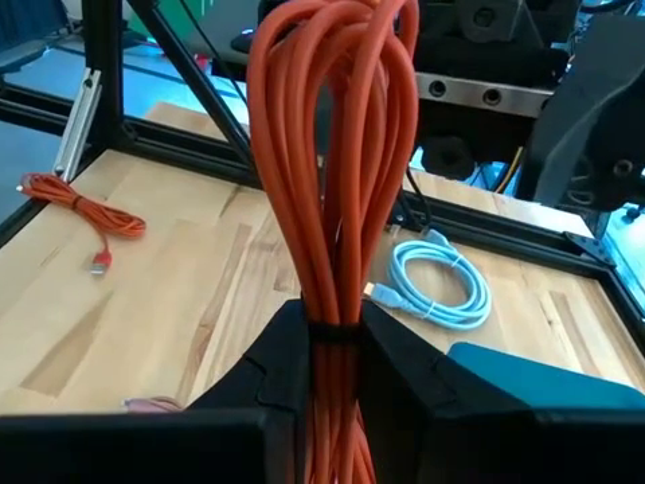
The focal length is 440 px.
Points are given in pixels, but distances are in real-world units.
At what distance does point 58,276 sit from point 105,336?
88mm

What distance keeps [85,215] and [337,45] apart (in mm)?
472

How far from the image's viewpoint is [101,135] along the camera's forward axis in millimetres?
560

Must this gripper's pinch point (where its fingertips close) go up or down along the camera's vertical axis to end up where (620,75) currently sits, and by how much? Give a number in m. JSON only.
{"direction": "up", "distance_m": 0.063}

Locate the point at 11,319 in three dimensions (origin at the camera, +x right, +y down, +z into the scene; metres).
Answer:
(-0.266, 0.066, 0.352)

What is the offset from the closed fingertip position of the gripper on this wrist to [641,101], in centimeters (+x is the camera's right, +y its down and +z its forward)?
(8.9, -5.9, 2.1)

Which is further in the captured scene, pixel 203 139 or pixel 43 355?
pixel 203 139

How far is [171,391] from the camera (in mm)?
345

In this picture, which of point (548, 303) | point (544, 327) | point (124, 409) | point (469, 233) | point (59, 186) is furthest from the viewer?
point (469, 233)

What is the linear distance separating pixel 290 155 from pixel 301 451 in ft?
0.167

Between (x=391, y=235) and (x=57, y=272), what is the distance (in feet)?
1.315

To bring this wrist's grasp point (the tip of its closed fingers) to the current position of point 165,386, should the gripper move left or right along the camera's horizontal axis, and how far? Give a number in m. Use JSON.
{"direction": "left", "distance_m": 0.131}

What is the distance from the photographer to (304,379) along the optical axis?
0.072 meters

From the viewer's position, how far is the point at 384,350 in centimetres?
7.8

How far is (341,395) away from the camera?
9.1 centimetres

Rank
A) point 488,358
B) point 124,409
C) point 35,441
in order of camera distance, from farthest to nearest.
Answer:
point 488,358, point 124,409, point 35,441

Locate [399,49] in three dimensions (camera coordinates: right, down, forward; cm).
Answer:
(1.5, -3.7, 8.4)

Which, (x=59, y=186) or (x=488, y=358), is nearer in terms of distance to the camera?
(x=488, y=358)

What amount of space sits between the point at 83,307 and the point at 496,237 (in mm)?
537

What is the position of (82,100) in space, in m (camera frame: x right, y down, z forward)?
(-0.295, -0.174, 0.513)

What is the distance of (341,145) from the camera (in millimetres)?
83

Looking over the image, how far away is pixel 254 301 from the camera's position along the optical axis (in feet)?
1.456

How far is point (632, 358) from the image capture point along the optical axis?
535mm

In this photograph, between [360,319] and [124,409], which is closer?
[360,319]

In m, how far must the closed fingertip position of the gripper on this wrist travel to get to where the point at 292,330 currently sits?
0.025

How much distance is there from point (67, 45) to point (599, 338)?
133.57 inches

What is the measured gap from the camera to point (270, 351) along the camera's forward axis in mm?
76
